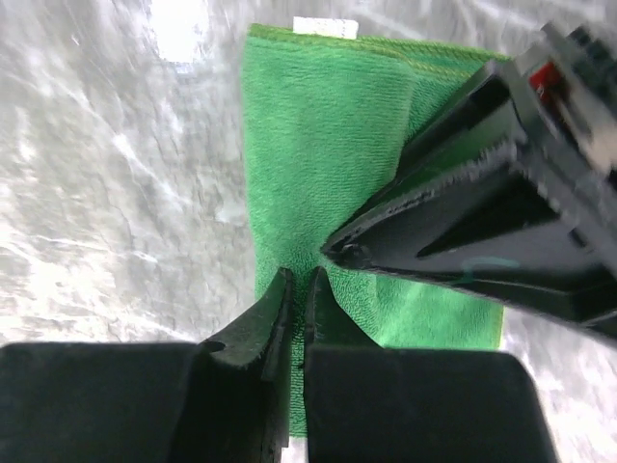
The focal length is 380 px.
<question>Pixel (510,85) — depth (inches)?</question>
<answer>4.0 inches</answer>
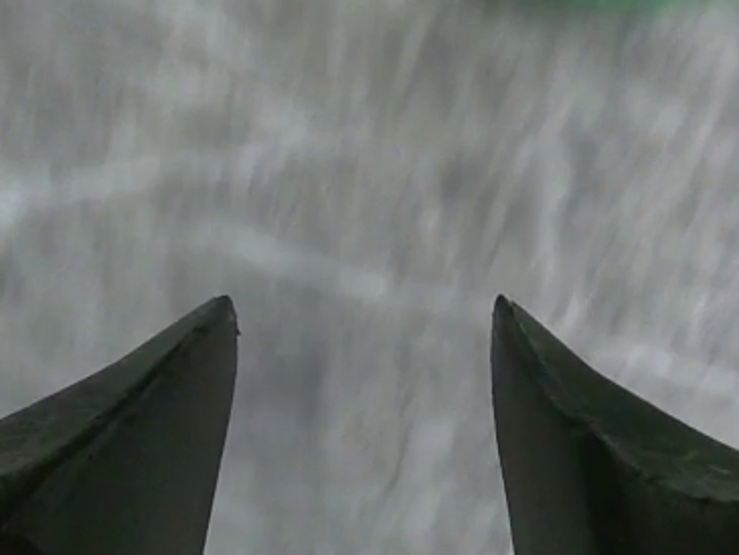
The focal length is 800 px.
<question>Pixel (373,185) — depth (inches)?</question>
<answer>8.7 inches</answer>
